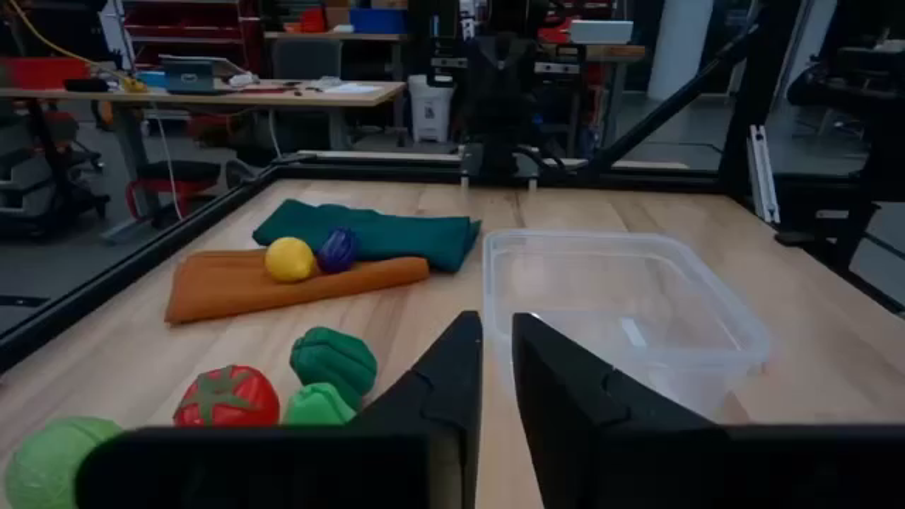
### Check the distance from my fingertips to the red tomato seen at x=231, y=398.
207 millimetres

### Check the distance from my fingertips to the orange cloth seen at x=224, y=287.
386 millimetres

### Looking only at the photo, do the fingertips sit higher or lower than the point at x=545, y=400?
higher

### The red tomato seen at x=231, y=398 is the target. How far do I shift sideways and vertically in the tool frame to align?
136 millimetres left; 105 millimetres down

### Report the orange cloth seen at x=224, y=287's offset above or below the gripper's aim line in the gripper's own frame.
115 millimetres down

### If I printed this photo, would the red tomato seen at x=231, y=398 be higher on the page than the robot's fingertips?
no

